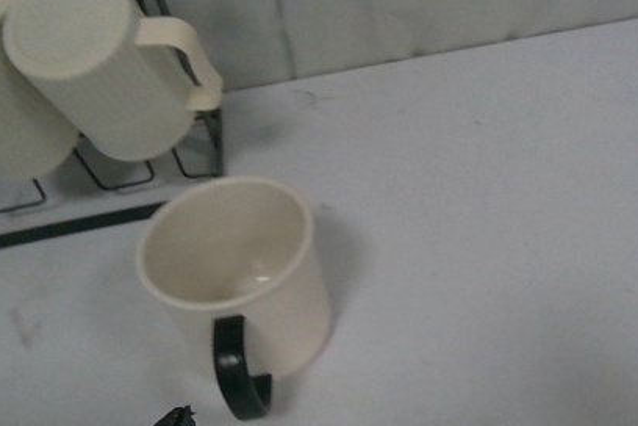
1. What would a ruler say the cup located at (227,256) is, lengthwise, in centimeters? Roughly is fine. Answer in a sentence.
In real life, the cup located at (227,256) is about 12 cm long.
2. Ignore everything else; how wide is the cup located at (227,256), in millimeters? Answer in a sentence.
A grasp on the cup located at (227,256) requires a jaw opening of about 82 mm.
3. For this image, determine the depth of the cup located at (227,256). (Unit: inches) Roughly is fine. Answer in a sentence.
From the lens, the cup located at (227,256) is about 16 in away.
